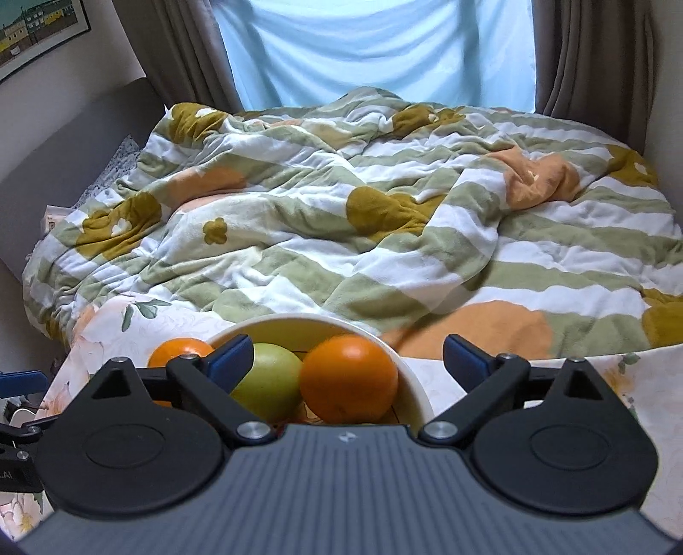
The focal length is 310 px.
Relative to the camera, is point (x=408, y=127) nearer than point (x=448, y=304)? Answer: no
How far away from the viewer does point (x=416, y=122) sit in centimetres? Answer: 85.1 cm
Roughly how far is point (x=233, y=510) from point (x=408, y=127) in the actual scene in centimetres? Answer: 94.3 cm
